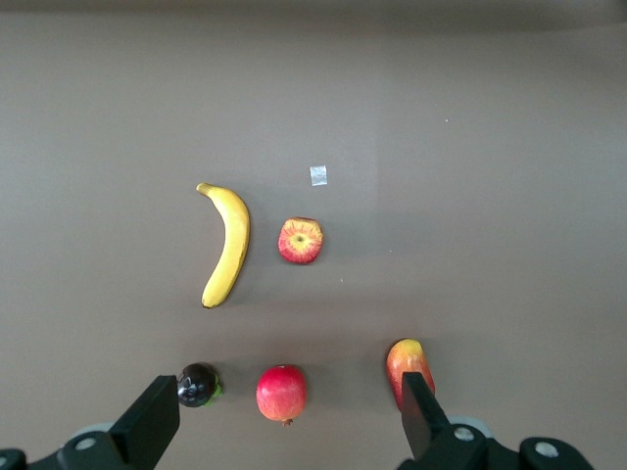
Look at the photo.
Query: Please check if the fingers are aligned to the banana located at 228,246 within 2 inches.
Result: no
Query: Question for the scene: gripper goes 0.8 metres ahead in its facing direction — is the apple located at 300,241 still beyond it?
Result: no
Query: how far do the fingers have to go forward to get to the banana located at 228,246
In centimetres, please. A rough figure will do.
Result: 41
